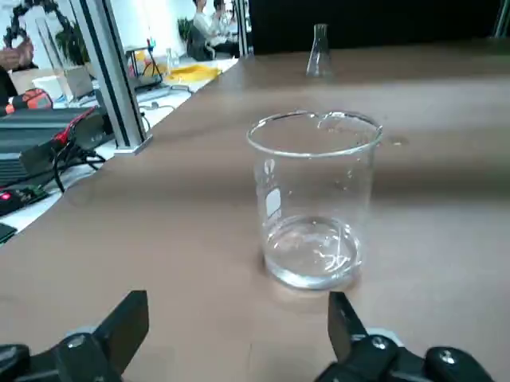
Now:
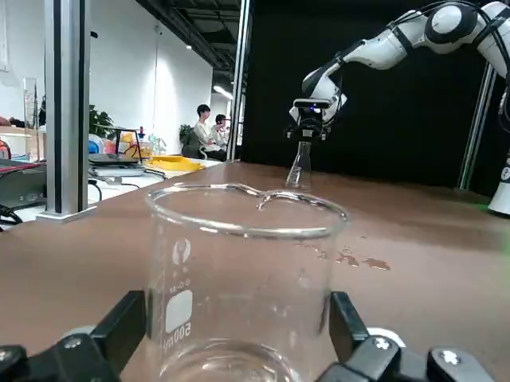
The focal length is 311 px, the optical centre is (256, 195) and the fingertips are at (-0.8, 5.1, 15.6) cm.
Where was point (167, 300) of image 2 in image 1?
[265, 197]
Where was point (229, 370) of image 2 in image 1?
[309, 234]
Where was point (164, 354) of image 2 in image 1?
[268, 228]
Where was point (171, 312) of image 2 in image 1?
[268, 204]
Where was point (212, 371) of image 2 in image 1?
[298, 235]
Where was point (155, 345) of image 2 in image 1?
[263, 224]
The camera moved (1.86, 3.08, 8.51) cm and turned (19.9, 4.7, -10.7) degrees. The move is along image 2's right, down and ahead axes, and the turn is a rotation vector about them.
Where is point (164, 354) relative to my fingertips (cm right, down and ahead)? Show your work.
Match in image 1: (268, 228)
Lens distortion: small
With the camera's turn undone = (268, 228) rotated by (-19.9, -4.7, 10.7) degrees = (224, 345)
Parallax in x = 224 - 164 = 60 px
Pixels from centre = 224 - 256 = -32 px
Depth = (focal length × move right - pixels from centre × move ahead) / parallax = (311 × 1.86 - (-32) × 8.51) / 60 = (578.46 - (-272.32)) / 60 = 850.78 / 60 = 14.2 cm
Right of the camera = (x - centre x) × depth / focal length = (164 - 256) × 14.2 / 311 = -4.2 cm
Down from the camera = (y - centre y) × depth / focal length = (354 - 195) × 14.2 / 311 = 7.3 cm
From the fingertips = (right, down, depth) - fingertips = (-4.2, 7.3, 14.2) - (-0.8, 5.1, 15.6) = (-3.4, 2.2, -1.4) cm
If I closed now, would that point be between the fingertips? no
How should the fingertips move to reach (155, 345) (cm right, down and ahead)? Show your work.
Match in image 1: (263, 224)
Lens distortion: small
With the camera's turn undone = (263, 224) rotated by (-19.9, -4.7, 10.7) degrees = (220, 339)
Parallax in x = 220 - 155 = 65 px
Pixels from centre = 220 - 256 = -36 px
Depth = (focal length × move right - pixels from centre × move ahead) / parallax = (311 × 1.86 - (-36) × 8.51) / 65 = (578.46 - (-306.36)) / 65 = 884.82 / 65 = 13.6 cm
Right of the camera ≈ -4.5 cm
Down from the camera ≈ 6.7 cm
From the fingertips = (right, down, depth) - fingertips = (-4.5, 6.7, 13.6) - (-0.8, 5.1, 15.6) = (-3.7, 1.6, -2.0) cm
If I closed now, would that point be between the fingertips? maybe
